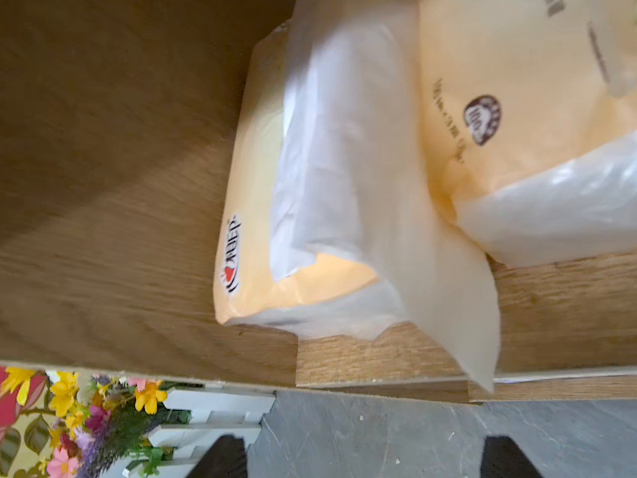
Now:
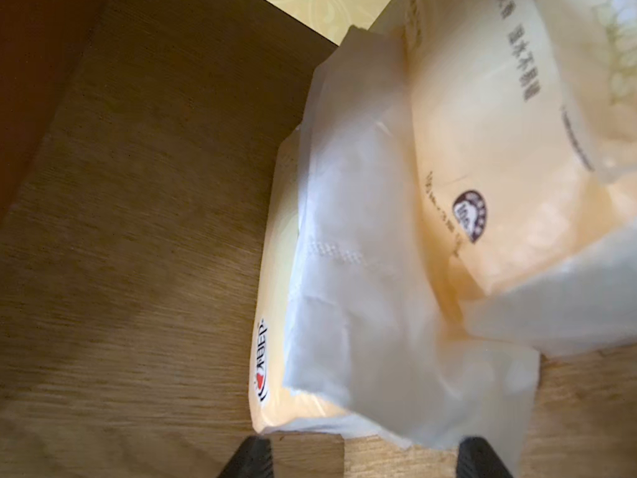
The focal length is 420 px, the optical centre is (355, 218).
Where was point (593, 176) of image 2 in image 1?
moved
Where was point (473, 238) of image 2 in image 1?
moved
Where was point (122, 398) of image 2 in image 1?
moved
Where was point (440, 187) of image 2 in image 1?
moved
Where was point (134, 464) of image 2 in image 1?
moved
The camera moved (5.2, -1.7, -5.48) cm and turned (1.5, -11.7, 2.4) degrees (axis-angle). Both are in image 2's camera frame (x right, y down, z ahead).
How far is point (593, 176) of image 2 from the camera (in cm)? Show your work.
Match in image 1: it moved, so can't triangulate
Depth by eye ≈ 7.5 cm
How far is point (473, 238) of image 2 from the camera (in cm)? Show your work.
Match in image 1: it moved, so can't triangulate
Depth by eye ≈ 9.6 cm
